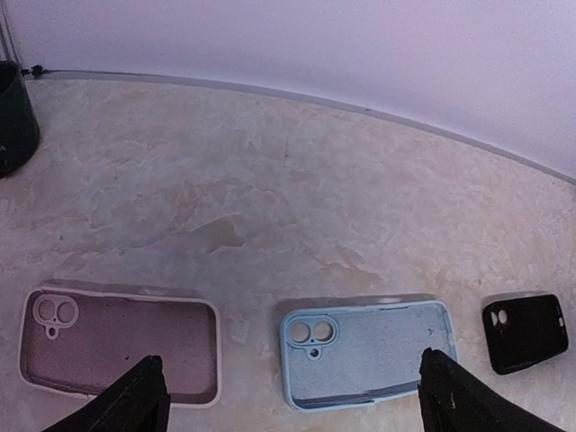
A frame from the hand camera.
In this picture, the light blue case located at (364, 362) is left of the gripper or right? right
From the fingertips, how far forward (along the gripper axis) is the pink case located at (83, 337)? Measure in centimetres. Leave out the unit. 6.2
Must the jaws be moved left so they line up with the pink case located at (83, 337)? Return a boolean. true
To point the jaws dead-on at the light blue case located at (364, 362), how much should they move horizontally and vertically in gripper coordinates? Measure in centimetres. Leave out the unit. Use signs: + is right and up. 5.6, -10.8
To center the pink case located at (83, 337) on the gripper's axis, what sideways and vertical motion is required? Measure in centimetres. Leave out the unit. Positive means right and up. -14.5, -6.9
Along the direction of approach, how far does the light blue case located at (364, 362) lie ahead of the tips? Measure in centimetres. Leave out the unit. 8.5
